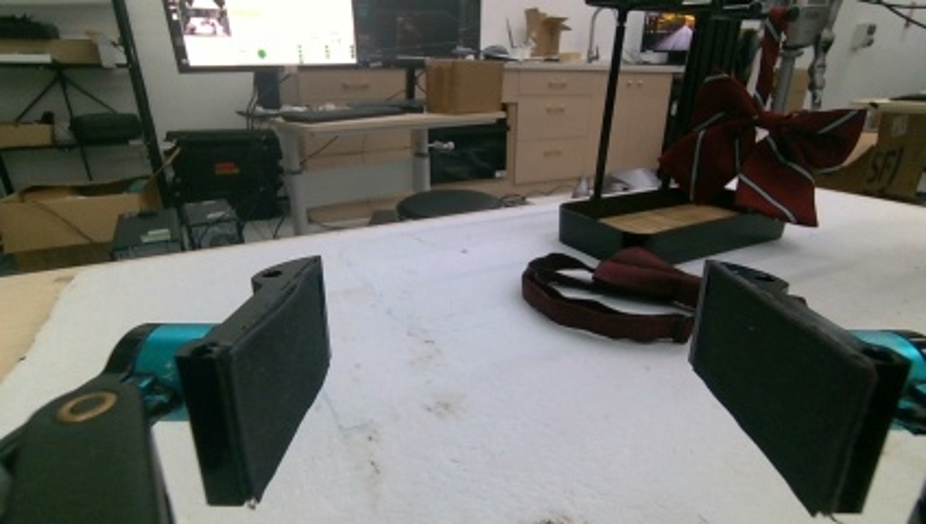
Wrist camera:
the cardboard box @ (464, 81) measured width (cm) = 17.0
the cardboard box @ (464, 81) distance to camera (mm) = 1615
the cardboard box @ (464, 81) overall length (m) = 0.264
